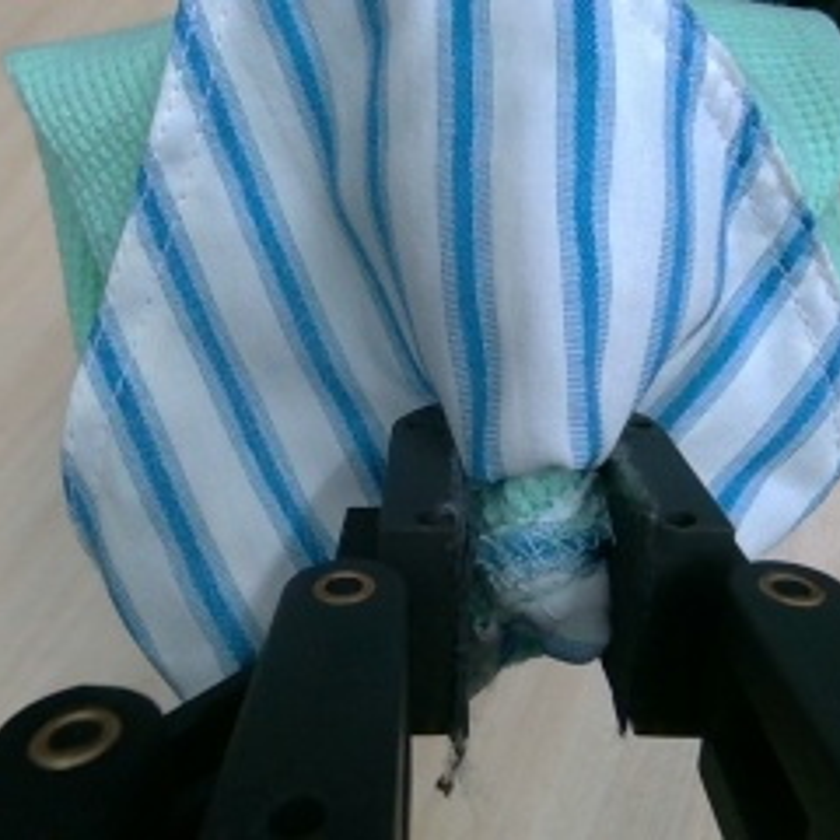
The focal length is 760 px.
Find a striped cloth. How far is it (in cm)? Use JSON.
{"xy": [474, 218], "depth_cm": 8.4}
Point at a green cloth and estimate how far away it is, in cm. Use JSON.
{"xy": [85, 78], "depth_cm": 10.9}
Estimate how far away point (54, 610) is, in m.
0.215
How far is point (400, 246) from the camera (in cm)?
8.7
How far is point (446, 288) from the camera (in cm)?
8.6
